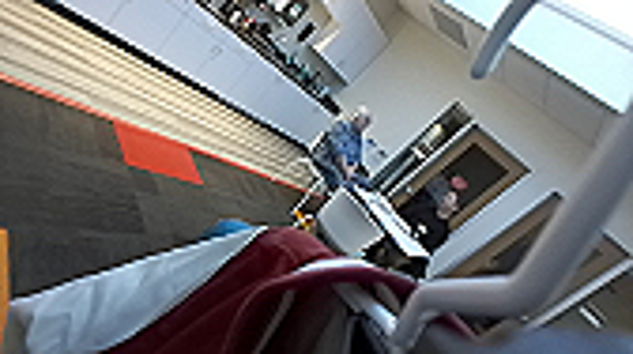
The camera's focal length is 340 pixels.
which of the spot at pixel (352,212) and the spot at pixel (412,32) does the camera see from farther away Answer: spot at pixel (412,32)
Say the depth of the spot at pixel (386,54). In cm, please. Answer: 569
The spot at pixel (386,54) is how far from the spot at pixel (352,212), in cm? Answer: 412
